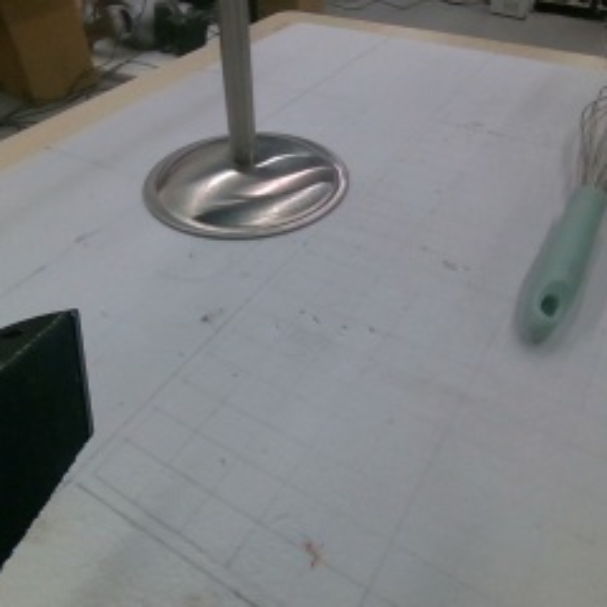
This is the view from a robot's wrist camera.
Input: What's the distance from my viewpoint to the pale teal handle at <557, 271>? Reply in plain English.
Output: The pale teal handle at <557, 271> has a depth from the camera of 11.3 in.
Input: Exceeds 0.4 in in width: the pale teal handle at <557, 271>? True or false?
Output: true
